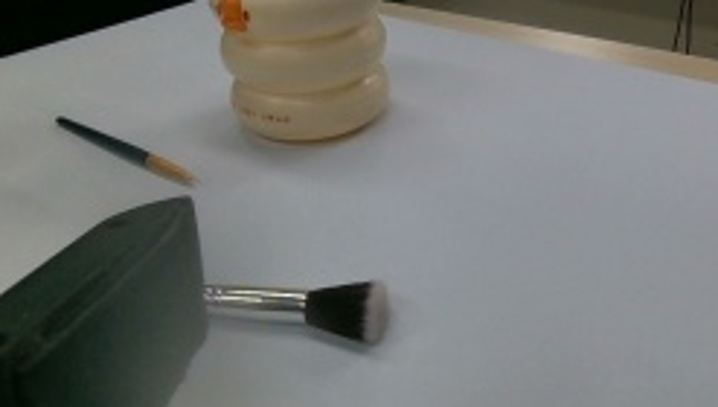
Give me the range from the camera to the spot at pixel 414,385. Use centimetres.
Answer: 23.1 cm
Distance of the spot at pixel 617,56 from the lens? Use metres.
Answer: 0.520 m
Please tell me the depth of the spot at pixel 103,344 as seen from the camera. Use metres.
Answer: 0.071 m
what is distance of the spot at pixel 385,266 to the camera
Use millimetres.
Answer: 290 mm
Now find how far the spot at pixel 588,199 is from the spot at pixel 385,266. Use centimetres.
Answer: 11.2 cm
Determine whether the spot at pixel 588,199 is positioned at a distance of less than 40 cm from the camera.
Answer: yes
